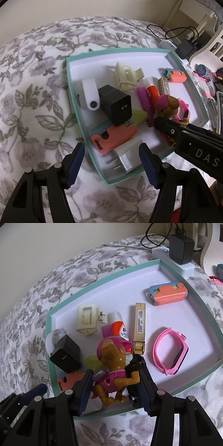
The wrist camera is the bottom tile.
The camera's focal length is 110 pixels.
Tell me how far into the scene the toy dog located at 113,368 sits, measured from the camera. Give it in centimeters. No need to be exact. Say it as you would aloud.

Eleven centimetres

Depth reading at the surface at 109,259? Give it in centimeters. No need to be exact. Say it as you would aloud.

Twenty-seven centimetres

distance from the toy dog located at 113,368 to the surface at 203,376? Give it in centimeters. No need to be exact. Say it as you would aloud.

Thirteen centimetres

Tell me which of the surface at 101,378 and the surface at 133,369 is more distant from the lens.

The surface at 133,369

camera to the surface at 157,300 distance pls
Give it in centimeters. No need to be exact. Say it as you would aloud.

Sixteen centimetres

